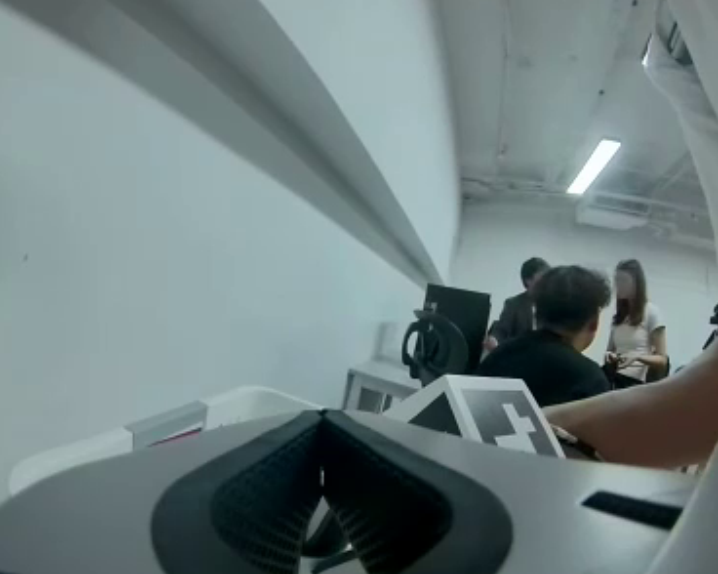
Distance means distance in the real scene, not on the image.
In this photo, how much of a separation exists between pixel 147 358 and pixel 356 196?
3.117ft

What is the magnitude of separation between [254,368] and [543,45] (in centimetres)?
321.4

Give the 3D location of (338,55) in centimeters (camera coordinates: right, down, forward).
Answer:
(-3.4, -50.7, 53.7)

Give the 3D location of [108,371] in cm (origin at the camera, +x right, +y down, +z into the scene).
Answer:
(-38.5, 14.2, 36.1)

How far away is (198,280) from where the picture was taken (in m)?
0.510

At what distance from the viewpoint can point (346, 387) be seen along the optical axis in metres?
1.398

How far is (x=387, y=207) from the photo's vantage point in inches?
49.57

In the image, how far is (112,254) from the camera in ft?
1.134

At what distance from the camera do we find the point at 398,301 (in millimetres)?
2134

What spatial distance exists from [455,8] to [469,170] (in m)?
2.688

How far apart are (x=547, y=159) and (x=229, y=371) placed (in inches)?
179.37

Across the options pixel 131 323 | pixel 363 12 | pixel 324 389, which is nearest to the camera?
pixel 131 323

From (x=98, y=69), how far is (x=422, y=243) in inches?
68.42

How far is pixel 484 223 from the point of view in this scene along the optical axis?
482.9cm

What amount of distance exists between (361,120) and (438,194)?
1629 mm

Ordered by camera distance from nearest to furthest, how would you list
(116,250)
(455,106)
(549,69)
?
1. (116,250)
2. (549,69)
3. (455,106)

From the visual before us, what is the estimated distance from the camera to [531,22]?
171.5 cm

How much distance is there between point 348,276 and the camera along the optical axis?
1214 millimetres

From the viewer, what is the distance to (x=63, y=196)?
26.1 centimetres

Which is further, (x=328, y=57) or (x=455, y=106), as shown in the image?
(x=455, y=106)

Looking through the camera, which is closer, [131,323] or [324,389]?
[131,323]

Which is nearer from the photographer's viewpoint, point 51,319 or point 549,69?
point 51,319

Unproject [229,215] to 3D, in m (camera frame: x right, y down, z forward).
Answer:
(-0.264, -0.145, 0.556)
